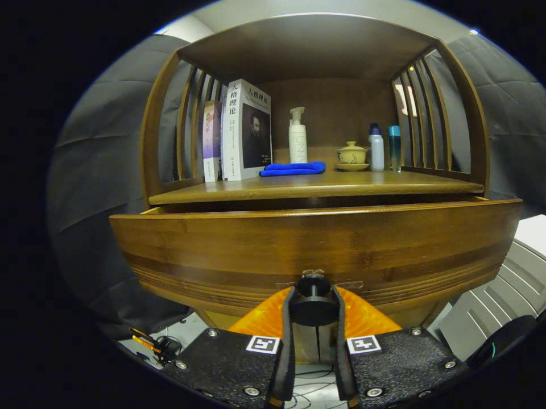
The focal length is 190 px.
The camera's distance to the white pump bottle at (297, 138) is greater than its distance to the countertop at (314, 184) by 7.7 inches.
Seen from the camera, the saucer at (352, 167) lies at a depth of 15.6 inches.
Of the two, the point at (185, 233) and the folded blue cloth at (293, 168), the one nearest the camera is the point at (185, 233).
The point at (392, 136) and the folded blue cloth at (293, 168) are 10.9 inches apart.
